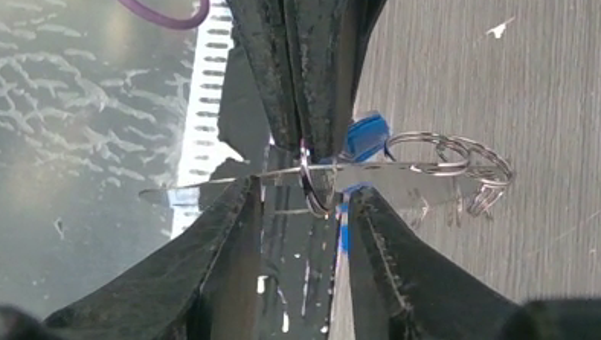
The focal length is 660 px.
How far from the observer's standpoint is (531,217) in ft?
1.507

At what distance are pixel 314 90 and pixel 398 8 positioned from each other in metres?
0.380

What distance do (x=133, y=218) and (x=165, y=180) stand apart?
0.039 metres

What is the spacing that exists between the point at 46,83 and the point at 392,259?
503 millimetres

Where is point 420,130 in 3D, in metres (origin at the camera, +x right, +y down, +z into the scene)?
(0.087, -0.029, 0.479)

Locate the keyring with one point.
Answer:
(310,189)

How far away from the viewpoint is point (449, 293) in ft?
0.276

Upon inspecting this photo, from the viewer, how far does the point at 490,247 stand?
18.28 inches

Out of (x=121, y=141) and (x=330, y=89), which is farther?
(x=121, y=141)

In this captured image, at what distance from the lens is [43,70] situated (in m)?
0.542

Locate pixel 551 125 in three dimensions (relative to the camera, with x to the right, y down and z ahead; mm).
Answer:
(177, -31, 458)

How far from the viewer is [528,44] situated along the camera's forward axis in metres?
0.464

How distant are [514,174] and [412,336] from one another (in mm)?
421

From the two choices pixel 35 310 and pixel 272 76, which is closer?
pixel 272 76

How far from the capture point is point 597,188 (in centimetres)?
45.1

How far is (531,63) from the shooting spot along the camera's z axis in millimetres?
463

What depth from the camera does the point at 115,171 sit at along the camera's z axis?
524 mm
